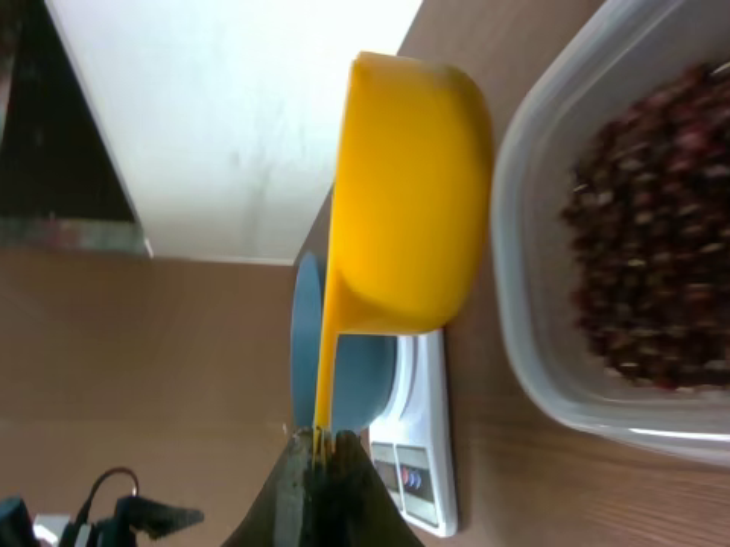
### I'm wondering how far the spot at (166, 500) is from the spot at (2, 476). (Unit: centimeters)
roughly 34.7 cm

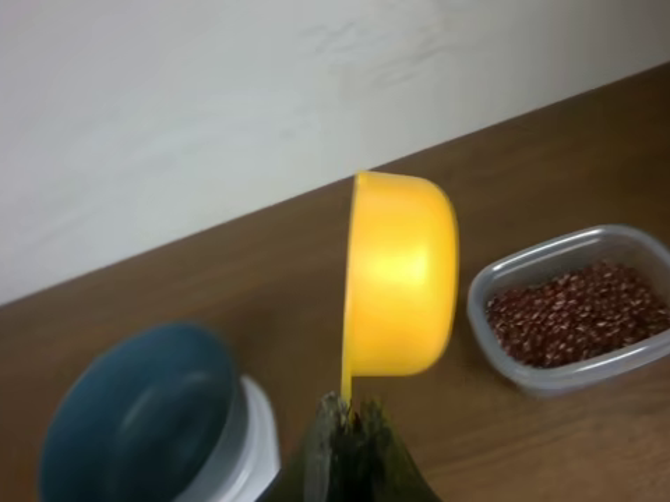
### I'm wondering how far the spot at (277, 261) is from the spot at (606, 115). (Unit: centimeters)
roughly 47.3 cm

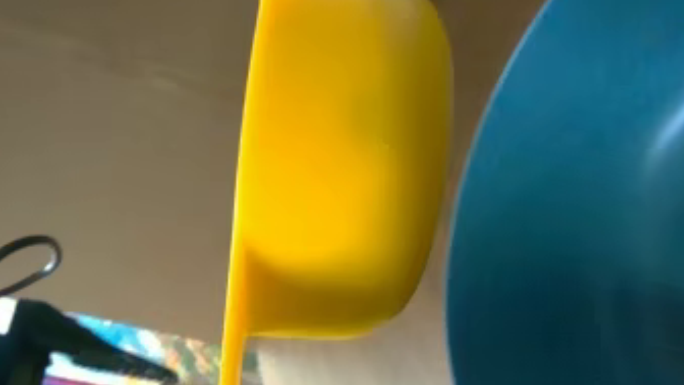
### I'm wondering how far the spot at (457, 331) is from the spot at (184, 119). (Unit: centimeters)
roughly 76.6 cm

